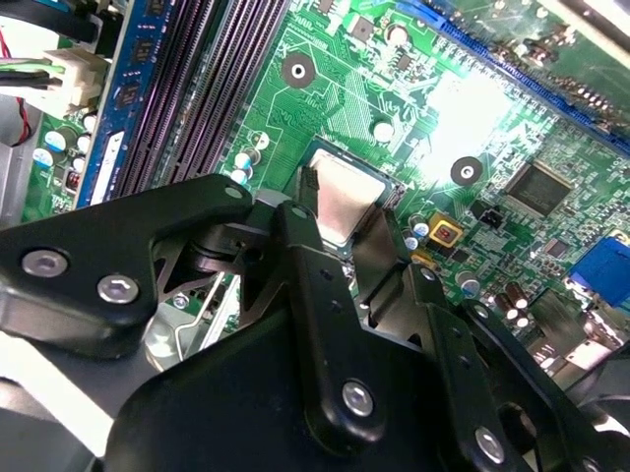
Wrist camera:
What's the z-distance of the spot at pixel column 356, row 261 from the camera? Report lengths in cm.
15.3 centimeters
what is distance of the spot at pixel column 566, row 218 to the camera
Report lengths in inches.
6.3 inches
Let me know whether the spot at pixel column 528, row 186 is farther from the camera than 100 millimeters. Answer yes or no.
yes
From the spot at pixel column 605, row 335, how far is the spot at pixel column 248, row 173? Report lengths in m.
0.159 meters
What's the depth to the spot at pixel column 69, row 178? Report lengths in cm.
15.5 centimeters
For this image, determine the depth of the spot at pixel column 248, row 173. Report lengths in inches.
6.2 inches
